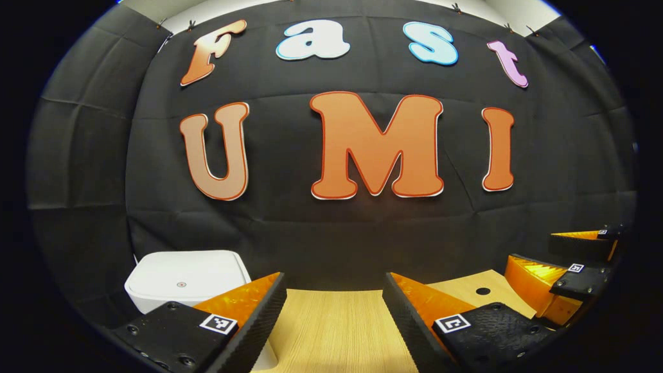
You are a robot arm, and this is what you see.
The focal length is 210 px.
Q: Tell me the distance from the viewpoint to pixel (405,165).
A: roughly 58.3 cm
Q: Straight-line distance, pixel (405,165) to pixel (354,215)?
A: roughly 22.9 cm
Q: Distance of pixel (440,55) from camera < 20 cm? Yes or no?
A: no
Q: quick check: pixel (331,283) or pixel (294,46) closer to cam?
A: pixel (294,46)
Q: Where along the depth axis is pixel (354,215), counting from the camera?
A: roughly 62.3 cm
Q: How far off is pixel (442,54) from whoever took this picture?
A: roughly 51.7 cm
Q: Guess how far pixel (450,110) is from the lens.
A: roughly 54.8 cm
